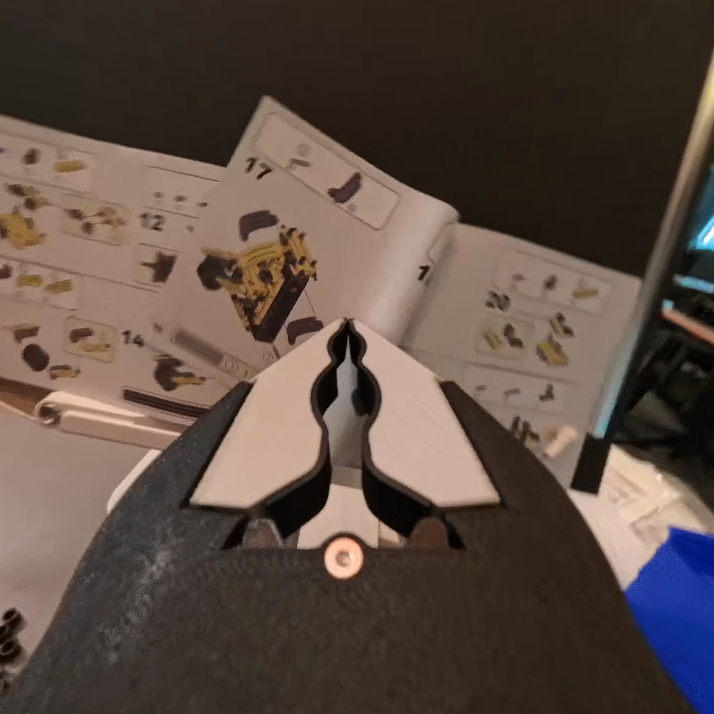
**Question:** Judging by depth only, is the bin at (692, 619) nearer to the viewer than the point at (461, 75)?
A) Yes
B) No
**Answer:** B

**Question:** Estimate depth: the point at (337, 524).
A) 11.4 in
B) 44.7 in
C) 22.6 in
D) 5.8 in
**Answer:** A

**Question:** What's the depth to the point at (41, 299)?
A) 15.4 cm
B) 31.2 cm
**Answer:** A

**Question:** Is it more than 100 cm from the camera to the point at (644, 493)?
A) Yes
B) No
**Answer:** B

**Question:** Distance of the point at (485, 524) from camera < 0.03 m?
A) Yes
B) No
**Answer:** B

